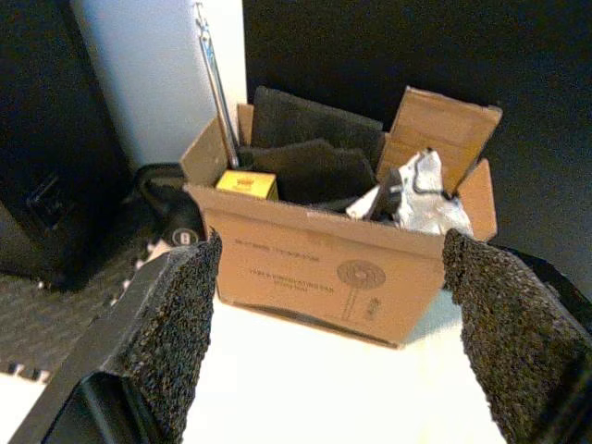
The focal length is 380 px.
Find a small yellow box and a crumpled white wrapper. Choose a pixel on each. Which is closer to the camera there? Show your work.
Small yellow box: pixel (246, 183), depth ≈ 63.8 cm
Crumpled white wrapper: pixel (421, 195), depth ≈ 56.4 cm
Depths: 56.4 < 63.8
Answer: crumpled white wrapper
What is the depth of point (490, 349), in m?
0.08
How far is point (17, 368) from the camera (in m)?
0.73
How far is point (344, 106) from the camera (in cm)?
64.3
